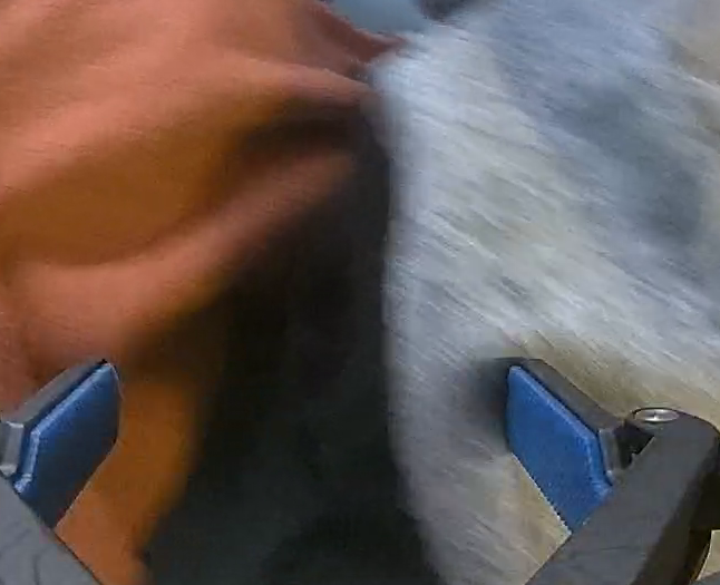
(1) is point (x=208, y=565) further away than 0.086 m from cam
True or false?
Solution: True
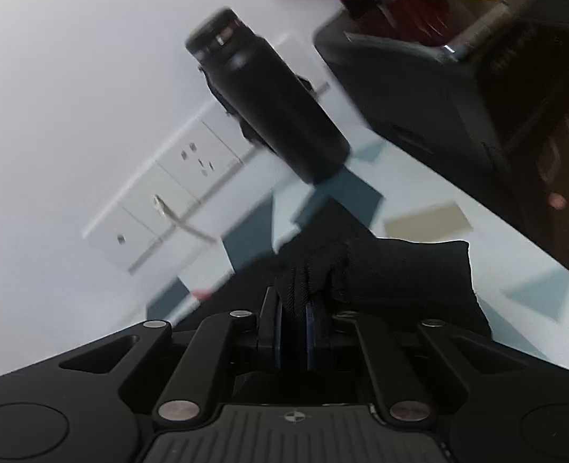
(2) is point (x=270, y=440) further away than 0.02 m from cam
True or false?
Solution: True
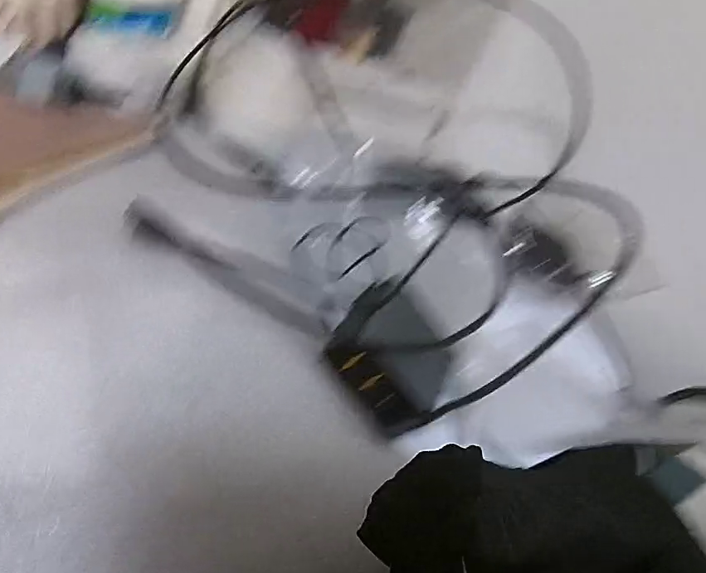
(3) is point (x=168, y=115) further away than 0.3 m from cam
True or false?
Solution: True
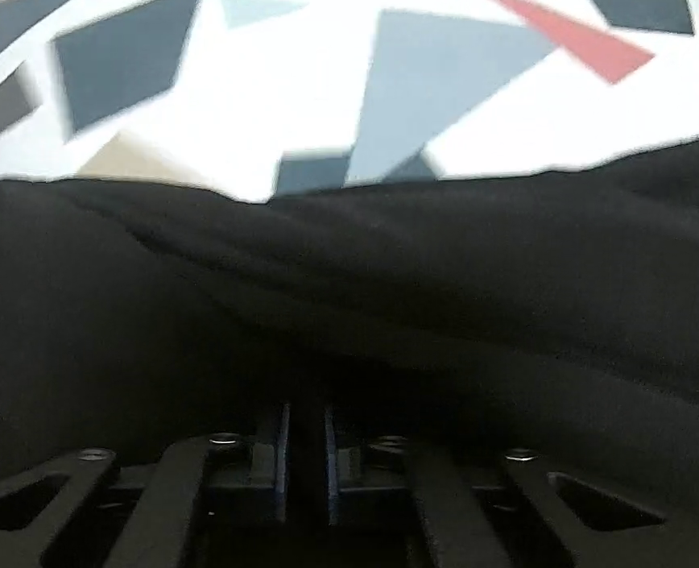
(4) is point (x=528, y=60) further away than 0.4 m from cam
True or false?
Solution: False
